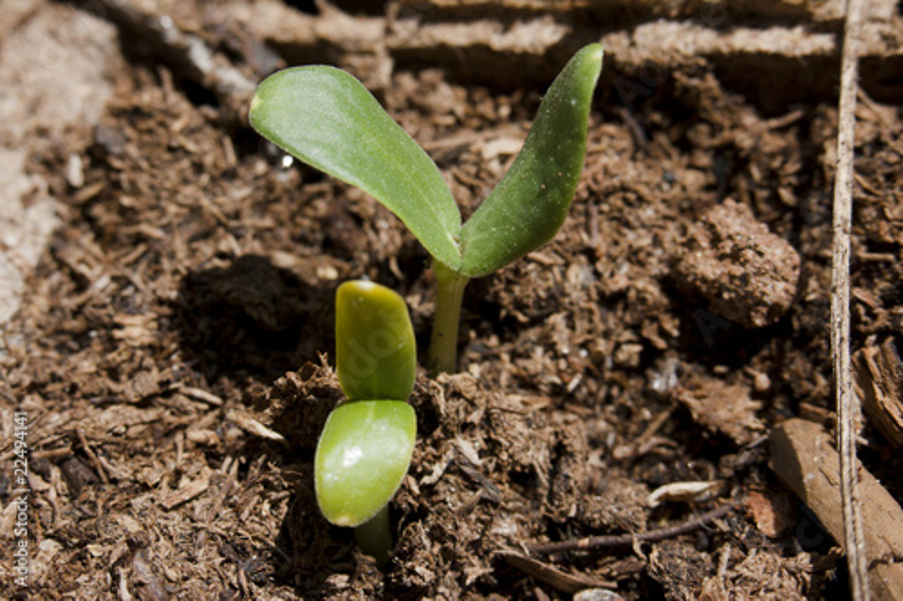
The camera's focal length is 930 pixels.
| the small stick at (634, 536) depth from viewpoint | 12.5 centimetres. |
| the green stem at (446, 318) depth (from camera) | 13.0 centimetres. |
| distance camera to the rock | 13.7 centimetres. |
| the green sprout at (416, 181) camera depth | 12.4 centimetres. |
